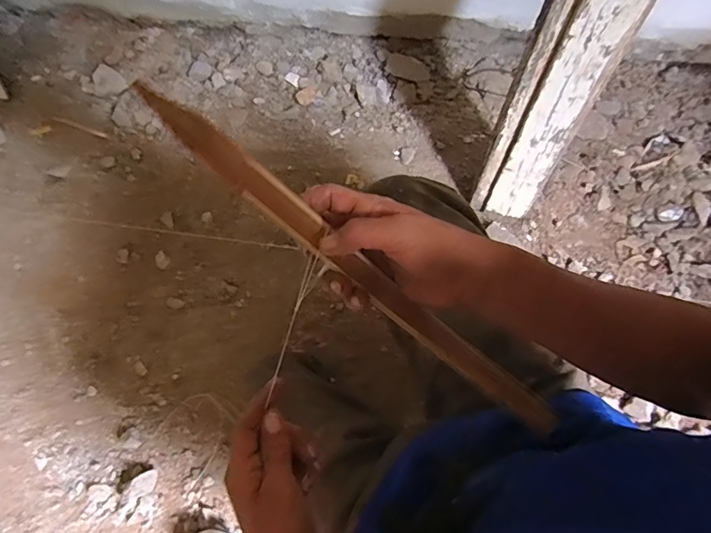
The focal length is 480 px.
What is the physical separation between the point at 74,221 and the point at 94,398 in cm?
35.3

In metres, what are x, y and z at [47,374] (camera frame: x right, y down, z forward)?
(-0.571, 0.200, 0.877)

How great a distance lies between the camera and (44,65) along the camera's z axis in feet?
3.39

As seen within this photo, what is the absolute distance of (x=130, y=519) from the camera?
31.29 inches

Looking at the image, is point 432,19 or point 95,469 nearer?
point 95,469

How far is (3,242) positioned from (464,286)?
97.3cm

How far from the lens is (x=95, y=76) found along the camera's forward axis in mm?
1006

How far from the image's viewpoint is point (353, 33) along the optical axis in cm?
99.1

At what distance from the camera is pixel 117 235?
3.088ft

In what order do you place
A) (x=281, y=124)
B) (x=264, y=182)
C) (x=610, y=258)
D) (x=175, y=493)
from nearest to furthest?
(x=264, y=182) → (x=175, y=493) → (x=610, y=258) → (x=281, y=124)

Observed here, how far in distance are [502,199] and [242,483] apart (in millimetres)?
681

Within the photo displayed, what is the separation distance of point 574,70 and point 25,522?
1107 millimetres

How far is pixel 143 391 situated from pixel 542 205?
81.8cm

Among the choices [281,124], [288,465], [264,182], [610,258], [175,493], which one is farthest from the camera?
[281,124]

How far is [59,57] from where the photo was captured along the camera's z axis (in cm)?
103.7

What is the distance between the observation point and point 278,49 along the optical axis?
3.379ft

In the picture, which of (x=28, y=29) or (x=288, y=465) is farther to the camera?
(x=28, y=29)

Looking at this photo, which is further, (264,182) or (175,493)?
(175,493)

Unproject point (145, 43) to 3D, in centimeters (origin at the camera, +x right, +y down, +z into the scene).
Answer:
(-46.9, -49.7, 104.6)

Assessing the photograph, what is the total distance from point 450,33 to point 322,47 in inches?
10.56

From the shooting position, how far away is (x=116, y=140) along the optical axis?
3.191 feet

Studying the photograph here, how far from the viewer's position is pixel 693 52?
942 mm

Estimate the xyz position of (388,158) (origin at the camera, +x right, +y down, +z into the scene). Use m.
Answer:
(0.066, -0.218, 0.966)
